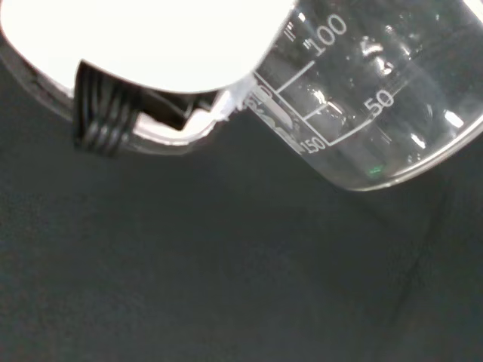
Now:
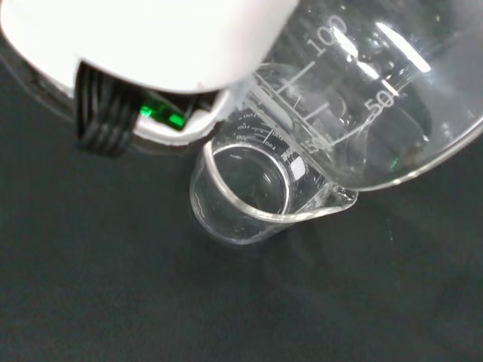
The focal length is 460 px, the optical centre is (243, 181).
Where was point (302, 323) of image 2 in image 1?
[204, 170]
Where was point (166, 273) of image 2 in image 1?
[47, 113]
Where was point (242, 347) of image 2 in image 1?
[140, 194]
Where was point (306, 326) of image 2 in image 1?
[208, 173]
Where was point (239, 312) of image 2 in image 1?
[137, 159]
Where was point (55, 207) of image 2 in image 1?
out of view
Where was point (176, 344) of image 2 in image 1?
[65, 191]
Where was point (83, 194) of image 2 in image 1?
out of view
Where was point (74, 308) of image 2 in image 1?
out of view
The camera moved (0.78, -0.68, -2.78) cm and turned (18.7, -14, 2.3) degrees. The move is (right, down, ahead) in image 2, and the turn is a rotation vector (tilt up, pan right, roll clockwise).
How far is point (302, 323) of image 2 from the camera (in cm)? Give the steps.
Same point in image 1: (204, 170)
Lens distortion: small
Without the rotation = (204, 170) rotated by (-18.7, 14, -2.3) degrees = (322, 325)
Disparity in x = 322 − 302 = 20 px
Pixels from centre = 322 − 243 = 79 px
Depth = (focal length × move right − pixels from centre × move ahead) ÷ disparity = (460 × 0.78 − 79 × (-2.78)) ÷ 20 = (358.8 − (-219.62)) ÷ 20 = 578.42 ÷ 20 = 28.9 cm
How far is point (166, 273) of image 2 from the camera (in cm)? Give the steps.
Same point in image 1: (47, 113)
Lens distortion: small
Without the rotation = (47, 113) rotated by (-18.7, 14, -2.3) degrees = (170, 270)
Disparity in x = 170 − 166 = 4 px, too small to triangulate
Estimated depth ≈ 27.1 cm
